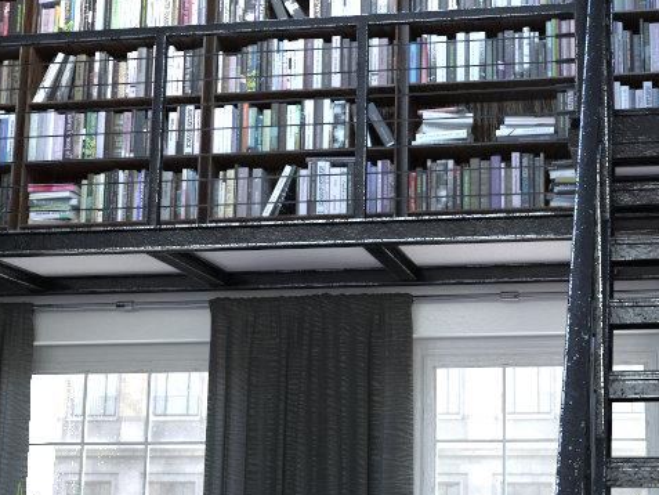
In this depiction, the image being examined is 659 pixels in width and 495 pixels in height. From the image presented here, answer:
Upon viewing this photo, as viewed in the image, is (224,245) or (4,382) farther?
(4,382)

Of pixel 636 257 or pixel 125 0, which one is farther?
pixel 125 0

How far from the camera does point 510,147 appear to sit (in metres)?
5.33

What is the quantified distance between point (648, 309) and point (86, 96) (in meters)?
3.85

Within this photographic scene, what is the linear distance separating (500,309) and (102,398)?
1.97m

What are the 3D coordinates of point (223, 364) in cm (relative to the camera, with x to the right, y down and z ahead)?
(-47, 53, 561)

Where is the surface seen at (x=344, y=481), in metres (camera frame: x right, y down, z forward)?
(0.07, 1.02, 5.35)

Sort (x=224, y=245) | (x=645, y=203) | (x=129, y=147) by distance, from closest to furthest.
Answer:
(x=645, y=203) → (x=224, y=245) → (x=129, y=147)

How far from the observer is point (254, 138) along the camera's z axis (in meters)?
5.60

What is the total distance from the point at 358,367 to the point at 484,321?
0.60m

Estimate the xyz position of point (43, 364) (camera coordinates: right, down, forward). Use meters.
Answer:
(-1.36, 0.56, 6.06)

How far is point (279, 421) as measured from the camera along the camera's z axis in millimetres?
5446

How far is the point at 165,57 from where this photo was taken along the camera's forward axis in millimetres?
5049

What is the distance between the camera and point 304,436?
17.8ft

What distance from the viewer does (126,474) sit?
5.87 meters

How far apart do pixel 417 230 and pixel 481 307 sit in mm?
943

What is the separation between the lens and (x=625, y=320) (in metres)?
2.56

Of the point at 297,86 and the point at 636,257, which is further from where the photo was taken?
the point at 297,86

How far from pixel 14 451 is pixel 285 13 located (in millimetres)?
2351

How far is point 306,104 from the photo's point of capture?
5.58m

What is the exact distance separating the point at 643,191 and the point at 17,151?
3.67 m

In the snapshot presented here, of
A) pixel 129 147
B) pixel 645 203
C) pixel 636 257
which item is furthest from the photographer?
pixel 129 147

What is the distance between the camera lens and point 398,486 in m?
5.28
